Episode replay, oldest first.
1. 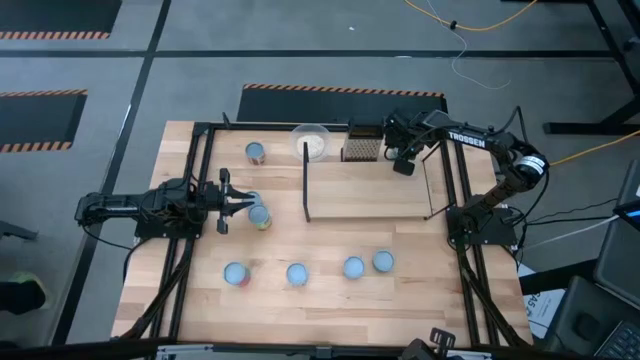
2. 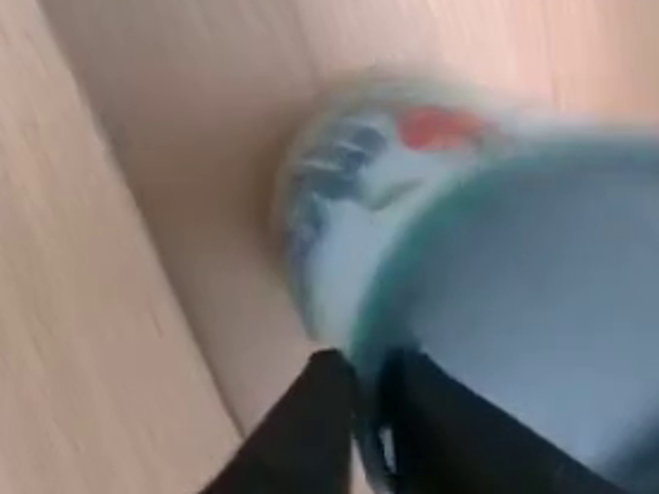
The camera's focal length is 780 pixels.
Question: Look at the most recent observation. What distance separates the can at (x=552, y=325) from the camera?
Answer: Close to 11.3 centimeters.

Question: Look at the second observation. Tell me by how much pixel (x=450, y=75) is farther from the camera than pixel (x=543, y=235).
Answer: By about 6.3 centimeters.

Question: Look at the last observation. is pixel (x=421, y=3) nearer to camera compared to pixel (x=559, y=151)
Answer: no

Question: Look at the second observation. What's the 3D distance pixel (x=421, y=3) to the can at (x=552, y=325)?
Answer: Approximately 8.3 centimeters.

